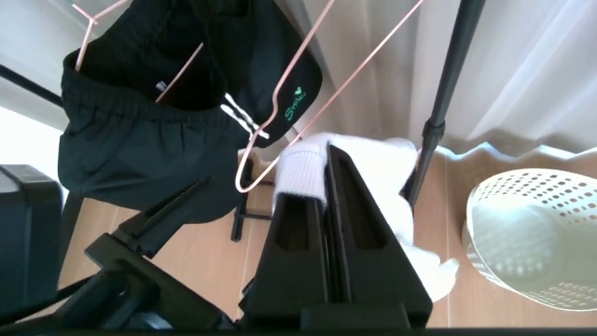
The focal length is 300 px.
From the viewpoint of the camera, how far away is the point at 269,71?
0.628 meters

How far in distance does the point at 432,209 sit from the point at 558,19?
2.601 ft

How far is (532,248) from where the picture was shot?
3.504 ft

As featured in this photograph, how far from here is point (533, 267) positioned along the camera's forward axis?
1.048 metres

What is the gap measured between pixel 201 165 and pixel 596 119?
113.4cm

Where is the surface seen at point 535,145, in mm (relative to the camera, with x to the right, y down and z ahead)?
(881, -83, 1096)

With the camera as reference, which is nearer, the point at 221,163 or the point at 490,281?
the point at 221,163

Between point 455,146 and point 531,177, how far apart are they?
0.301 meters

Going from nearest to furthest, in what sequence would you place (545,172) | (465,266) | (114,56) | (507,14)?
(114,56) < (507,14) < (545,172) < (465,266)

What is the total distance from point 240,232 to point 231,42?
1049mm

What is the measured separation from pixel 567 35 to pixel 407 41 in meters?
0.322

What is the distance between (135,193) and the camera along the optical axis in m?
0.495

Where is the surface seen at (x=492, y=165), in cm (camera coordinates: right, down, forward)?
(79.8, -0.9, 122.0)

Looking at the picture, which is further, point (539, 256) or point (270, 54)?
point (539, 256)

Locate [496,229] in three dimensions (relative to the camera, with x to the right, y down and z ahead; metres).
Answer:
(0.749, 0.229, 1.117)

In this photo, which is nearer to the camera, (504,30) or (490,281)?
(504,30)

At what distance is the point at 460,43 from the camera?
0.971 feet

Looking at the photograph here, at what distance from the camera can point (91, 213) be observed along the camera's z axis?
1692 millimetres

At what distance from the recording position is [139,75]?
0.450 meters

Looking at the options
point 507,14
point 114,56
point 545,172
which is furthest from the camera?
point 545,172

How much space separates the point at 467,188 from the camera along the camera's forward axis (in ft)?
3.983

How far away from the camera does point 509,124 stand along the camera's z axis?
1.006 m

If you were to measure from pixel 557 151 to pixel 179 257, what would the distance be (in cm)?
165.7
